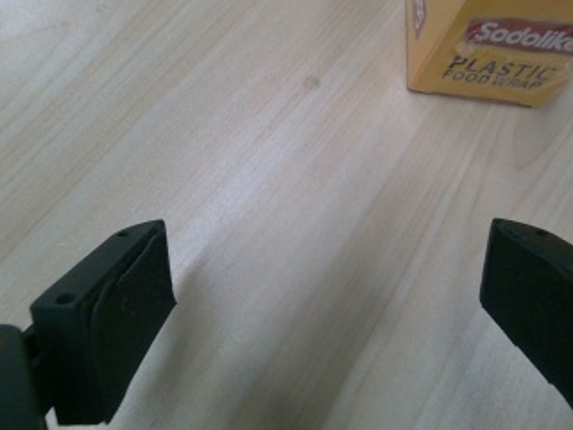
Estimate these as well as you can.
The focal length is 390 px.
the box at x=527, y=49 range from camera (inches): 4.8
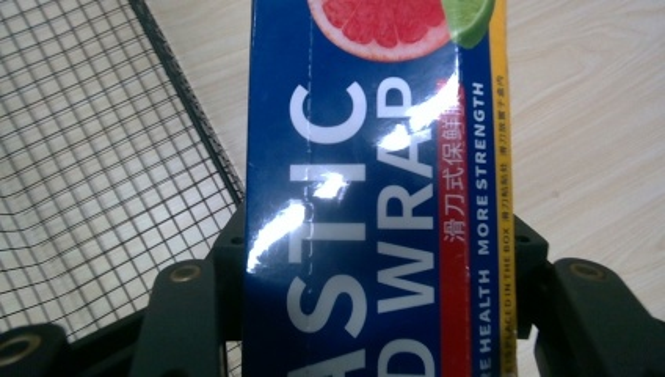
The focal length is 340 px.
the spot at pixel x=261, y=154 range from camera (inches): 2.7
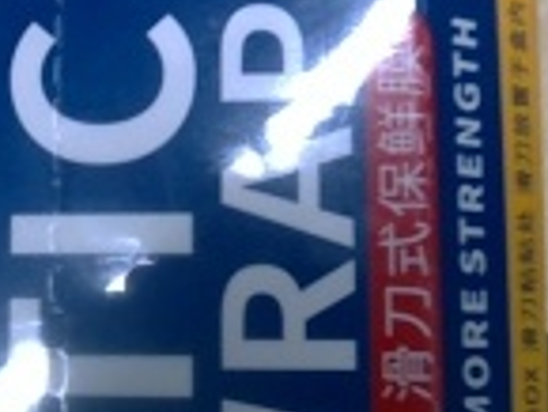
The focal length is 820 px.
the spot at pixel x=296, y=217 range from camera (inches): 2.8
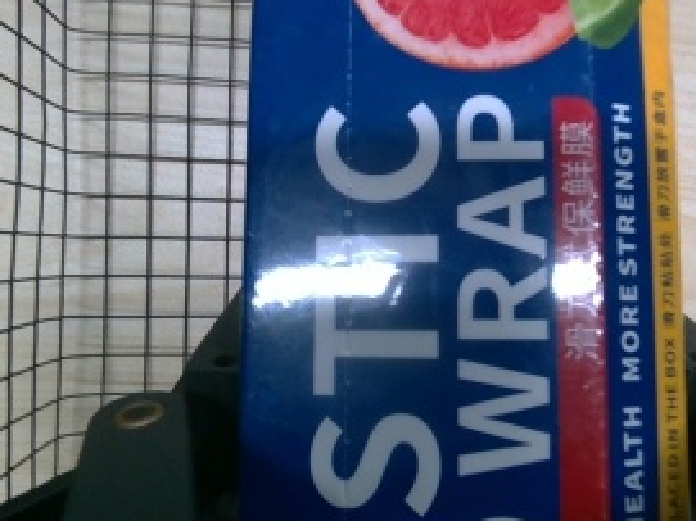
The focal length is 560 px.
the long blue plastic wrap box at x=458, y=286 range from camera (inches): 2.7
